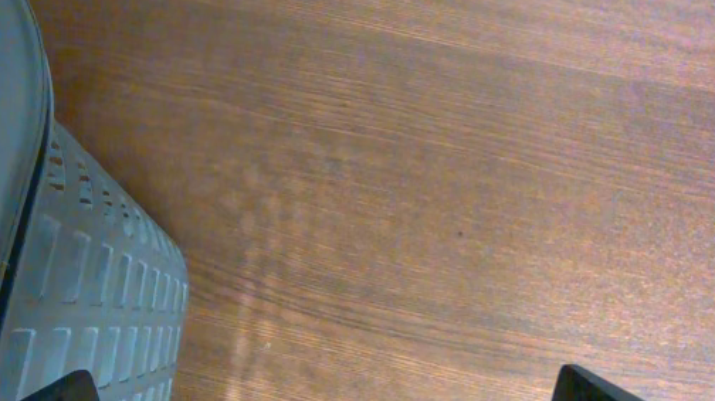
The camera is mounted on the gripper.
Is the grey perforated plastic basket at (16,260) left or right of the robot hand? left
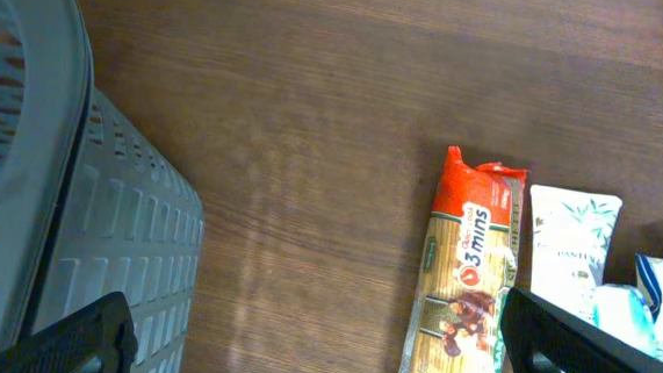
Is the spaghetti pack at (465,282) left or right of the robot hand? right
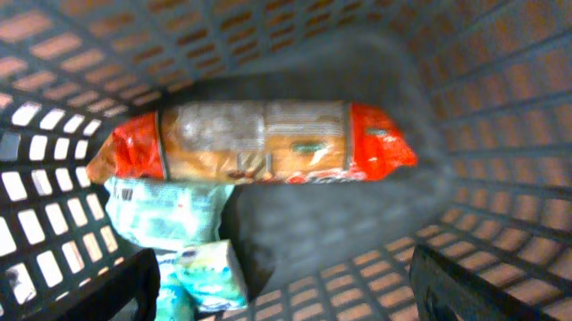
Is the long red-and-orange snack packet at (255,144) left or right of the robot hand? left
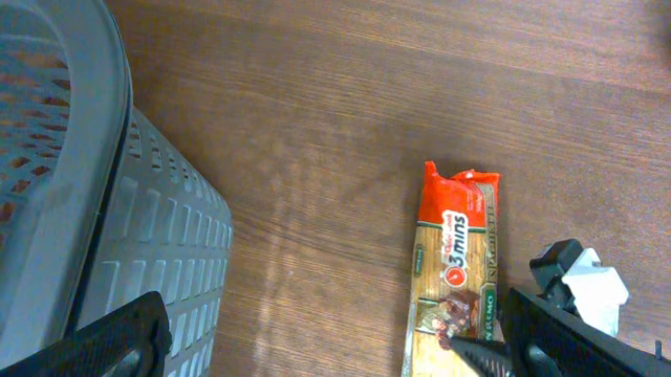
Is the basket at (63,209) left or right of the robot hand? left
